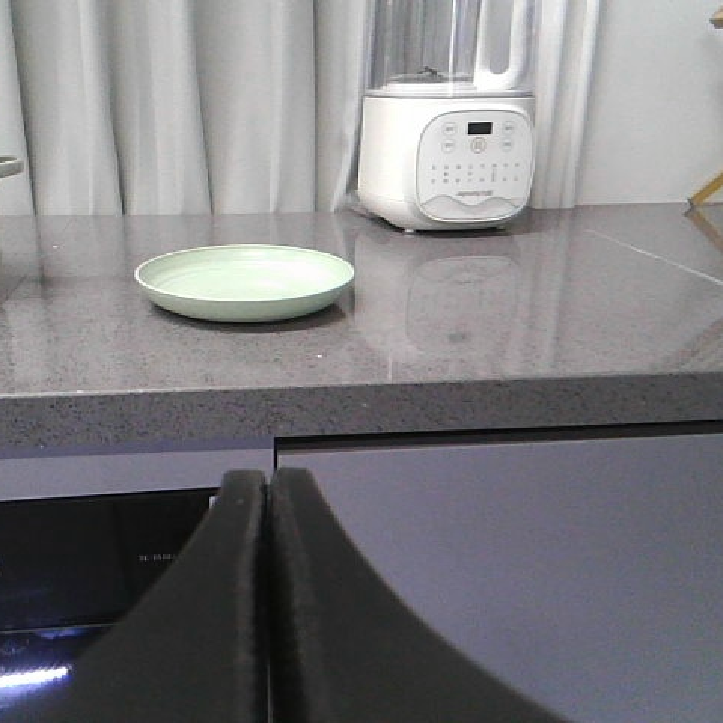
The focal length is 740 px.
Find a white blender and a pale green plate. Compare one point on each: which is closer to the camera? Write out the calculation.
White blender: at (448, 101), depth ~ 87.7 cm
Pale green plate: at (237, 282), depth ~ 70.6 cm
Comparison: 70.6 < 87.7
Closer: pale green plate
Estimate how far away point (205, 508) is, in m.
0.55
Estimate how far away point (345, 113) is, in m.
1.07
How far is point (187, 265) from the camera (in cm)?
72.6
